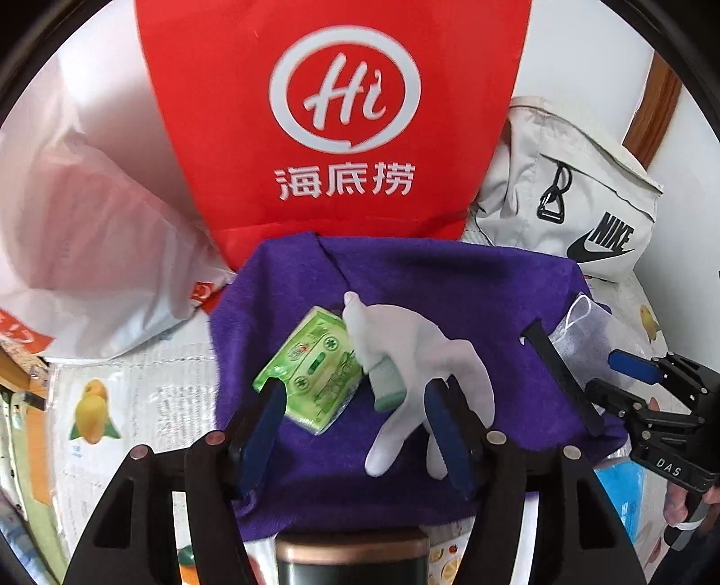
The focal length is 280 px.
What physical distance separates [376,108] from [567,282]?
0.25 metres

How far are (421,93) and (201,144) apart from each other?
0.14m

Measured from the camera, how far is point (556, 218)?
213mm

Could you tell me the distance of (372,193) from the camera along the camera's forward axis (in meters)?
0.19

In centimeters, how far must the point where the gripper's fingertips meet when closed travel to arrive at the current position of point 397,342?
3.2

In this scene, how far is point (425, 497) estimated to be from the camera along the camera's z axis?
0.14m

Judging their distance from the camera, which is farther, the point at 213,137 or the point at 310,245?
the point at 310,245

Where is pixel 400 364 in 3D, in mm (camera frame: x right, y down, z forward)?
(23, 26, 139)

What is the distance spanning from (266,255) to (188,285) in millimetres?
79

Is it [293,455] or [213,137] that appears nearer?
[213,137]

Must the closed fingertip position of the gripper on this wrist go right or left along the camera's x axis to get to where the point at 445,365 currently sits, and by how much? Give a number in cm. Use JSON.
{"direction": "right", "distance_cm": 5.8}

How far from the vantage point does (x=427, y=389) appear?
0.361 ft

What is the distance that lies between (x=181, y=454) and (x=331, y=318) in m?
0.13

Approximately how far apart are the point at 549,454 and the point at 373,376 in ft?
0.31

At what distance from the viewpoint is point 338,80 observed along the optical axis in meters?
0.11

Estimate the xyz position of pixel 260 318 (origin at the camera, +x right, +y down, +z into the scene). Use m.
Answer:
(-0.068, 0.004, 0.189)

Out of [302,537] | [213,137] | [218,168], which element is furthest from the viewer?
[218,168]

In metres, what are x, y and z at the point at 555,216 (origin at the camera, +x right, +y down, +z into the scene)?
(0.201, -0.097, 0.213)

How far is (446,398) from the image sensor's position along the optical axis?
0.10 meters

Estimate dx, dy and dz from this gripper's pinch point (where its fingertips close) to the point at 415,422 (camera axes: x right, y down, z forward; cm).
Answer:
(3.4, 2.6, 1.2)

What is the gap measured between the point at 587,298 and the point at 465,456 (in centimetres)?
25.0

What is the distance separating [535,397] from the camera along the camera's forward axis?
7.66 inches

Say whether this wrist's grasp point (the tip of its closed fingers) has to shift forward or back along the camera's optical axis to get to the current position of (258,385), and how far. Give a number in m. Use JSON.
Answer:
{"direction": "forward", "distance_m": 0.034}

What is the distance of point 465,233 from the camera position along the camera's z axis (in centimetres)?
29.0

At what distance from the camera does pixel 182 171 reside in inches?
5.64

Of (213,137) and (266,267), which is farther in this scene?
(266,267)

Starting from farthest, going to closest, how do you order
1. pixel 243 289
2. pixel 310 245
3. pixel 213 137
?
pixel 310 245
pixel 243 289
pixel 213 137
